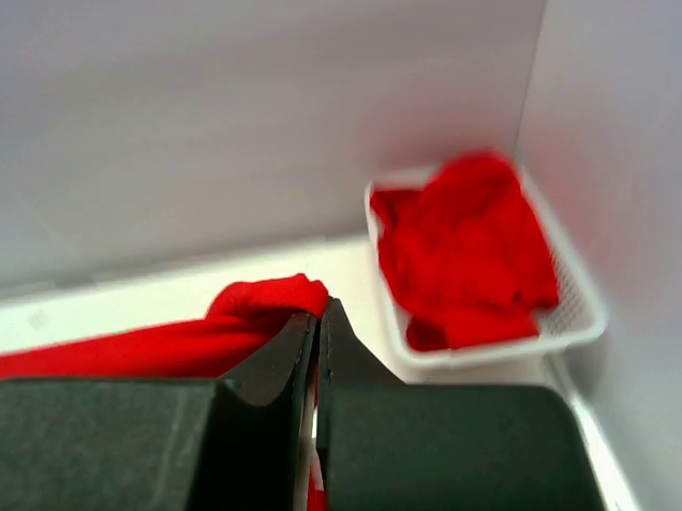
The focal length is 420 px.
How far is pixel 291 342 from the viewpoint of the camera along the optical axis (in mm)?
100

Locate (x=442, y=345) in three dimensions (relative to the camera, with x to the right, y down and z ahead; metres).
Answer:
(0.127, 0.113, 0.525)

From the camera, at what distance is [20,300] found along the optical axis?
0.810m

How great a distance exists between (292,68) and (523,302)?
0.452m

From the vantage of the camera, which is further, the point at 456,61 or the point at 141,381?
the point at 456,61

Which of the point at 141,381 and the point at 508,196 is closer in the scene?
the point at 141,381

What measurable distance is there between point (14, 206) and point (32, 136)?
0.503 feet

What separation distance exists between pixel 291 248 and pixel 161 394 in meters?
0.770

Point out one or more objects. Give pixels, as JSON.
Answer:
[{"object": "white mesh basket", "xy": [500, 350]}]

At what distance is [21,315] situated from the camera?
0.783 m

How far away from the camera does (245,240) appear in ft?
2.612

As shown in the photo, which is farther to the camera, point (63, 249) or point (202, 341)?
point (63, 249)

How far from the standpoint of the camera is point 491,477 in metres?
0.029

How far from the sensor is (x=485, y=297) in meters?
0.545

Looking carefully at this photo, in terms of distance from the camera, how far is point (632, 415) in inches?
19.39

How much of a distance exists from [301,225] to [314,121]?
214mm

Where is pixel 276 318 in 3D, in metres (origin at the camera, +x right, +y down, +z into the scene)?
(-0.022, 0.022, 0.143)

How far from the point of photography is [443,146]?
0.687 m
